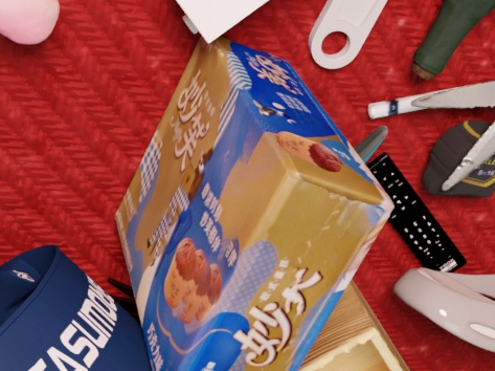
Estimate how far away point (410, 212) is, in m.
0.75
